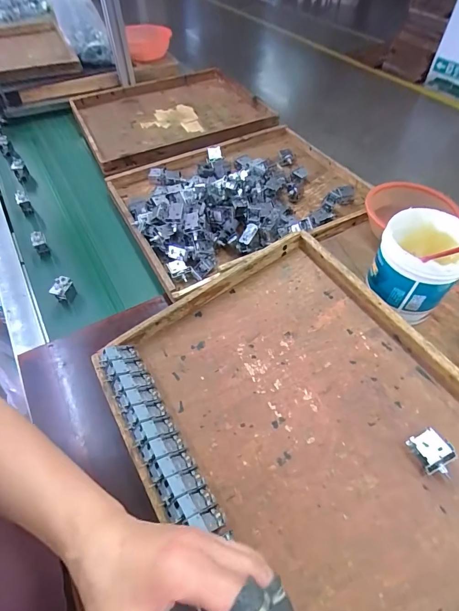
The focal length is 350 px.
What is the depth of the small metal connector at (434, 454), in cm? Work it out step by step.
Edges: (419, 433), (448, 475)
Physical size ≈ 6.0 cm
Apparent size = √((448 − 419)² + (475 − 433)²) = 51 px
Distance from the camera = focal length × physical size ÷ apparent size = 350 × 6.0 ÷ 51 = 41.2 cm
